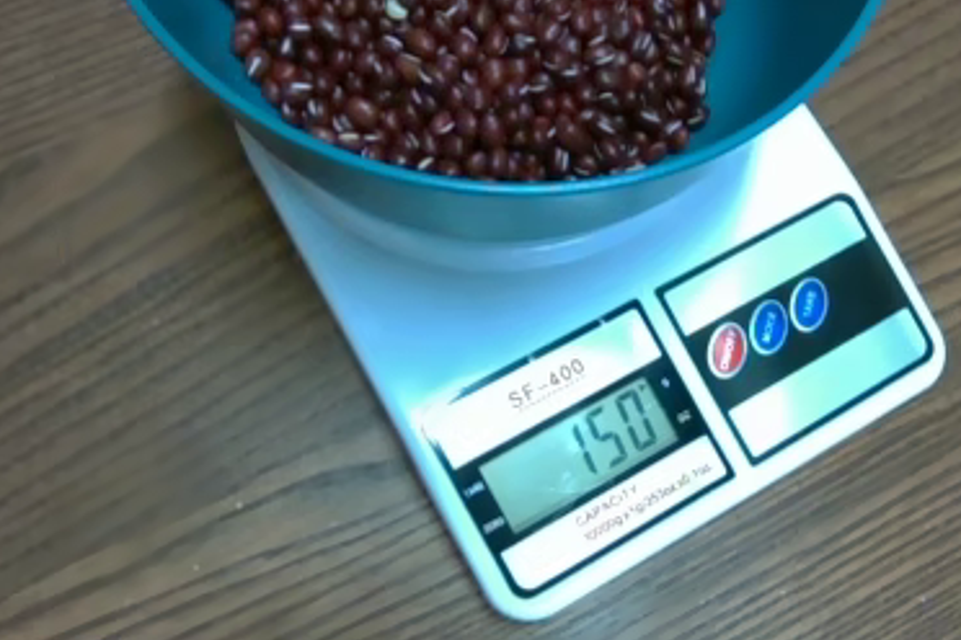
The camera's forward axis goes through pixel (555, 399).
Prompt: In the camera's frame, with x right, y down, z forward, what is the (x, y, z) position of the display in centimetres?
Response: (0.6, 1.5, 22.4)

